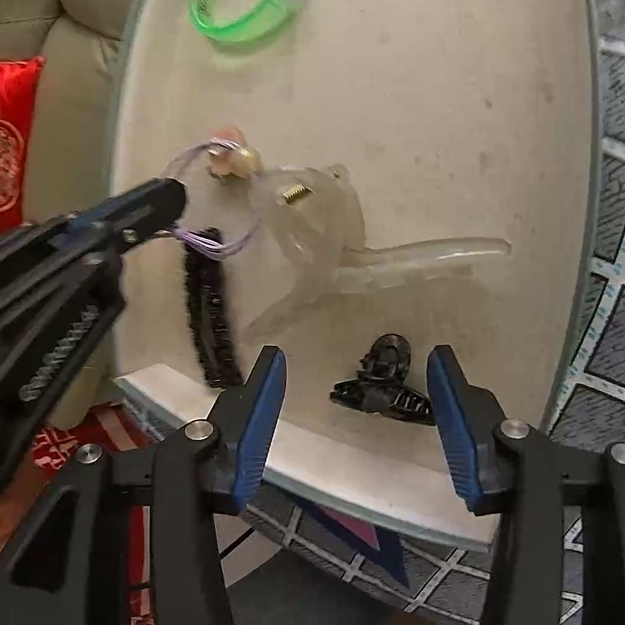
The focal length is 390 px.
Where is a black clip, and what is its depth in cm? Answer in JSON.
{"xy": [376, 390], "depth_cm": 13.6}
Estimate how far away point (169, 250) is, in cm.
18.9
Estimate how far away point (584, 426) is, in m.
0.117
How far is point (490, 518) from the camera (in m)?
0.114
